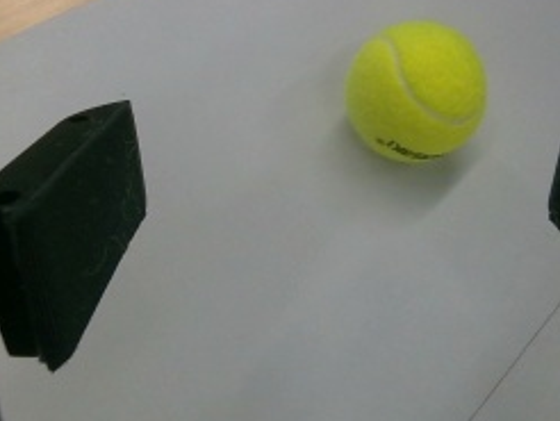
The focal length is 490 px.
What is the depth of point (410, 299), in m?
0.214
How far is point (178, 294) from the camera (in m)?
0.205
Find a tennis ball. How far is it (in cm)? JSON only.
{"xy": [415, 80], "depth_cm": 20.7}
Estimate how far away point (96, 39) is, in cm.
28.0
